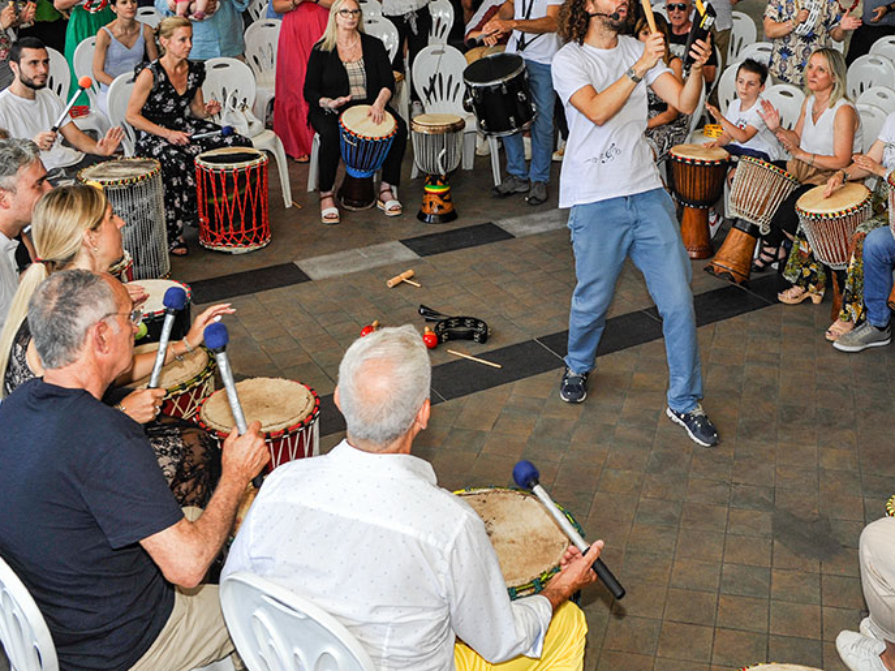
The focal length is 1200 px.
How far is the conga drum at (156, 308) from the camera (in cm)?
415.0
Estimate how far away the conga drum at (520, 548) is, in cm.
305.3
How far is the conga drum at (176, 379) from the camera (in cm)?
382.2
